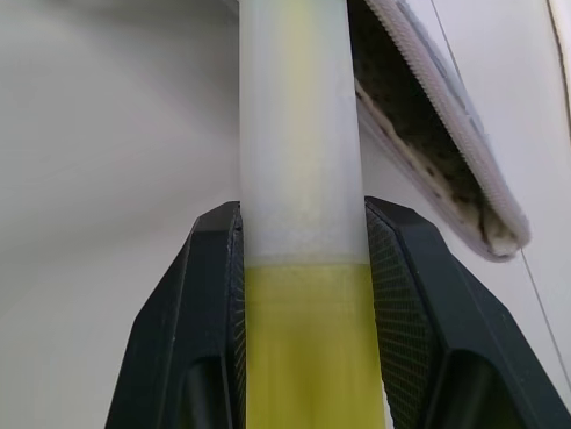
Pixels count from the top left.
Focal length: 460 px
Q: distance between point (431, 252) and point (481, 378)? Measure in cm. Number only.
2.0

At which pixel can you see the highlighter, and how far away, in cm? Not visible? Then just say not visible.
(304, 202), 8.7 cm

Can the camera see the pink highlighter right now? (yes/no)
No

